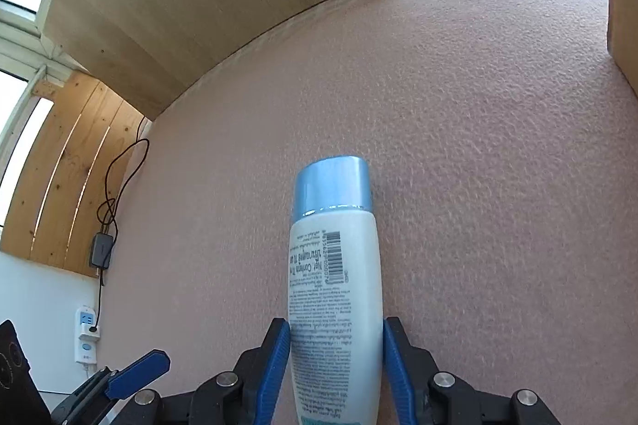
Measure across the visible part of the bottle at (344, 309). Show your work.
Actual size ≈ 4.2 cm
Edges: (288, 310), (382, 309)
Apparent size = √((382 − 288)² + (310 − 309)²) = 94 px
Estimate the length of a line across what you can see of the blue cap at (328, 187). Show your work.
Actual size ≈ 3.6 cm
Edges: (294, 192), (369, 182)
Apparent size = √((369 − 294)² + (192 − 182)²) = 76 px
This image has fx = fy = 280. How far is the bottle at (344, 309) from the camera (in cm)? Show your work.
Distance = focal length × actual size / apparent size = 280 × 4.2 / 94 = 12.5 cm
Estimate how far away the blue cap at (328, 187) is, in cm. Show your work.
Distance = focal length × actual size / apparent size = 280 × 3.6 / 76 = 13.3 cm
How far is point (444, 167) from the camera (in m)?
0.128
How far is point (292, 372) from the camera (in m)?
0.123
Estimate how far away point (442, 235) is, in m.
0.121
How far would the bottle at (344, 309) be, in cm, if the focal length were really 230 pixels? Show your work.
Distance = focal length × actual size / apparent size = 230 × 4.2 / 94 = 10.3 cm
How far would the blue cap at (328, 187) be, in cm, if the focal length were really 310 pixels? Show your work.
Distance = focal length × actual size / apparent size = 310 × 3.6 / 76 = 14.7 cm
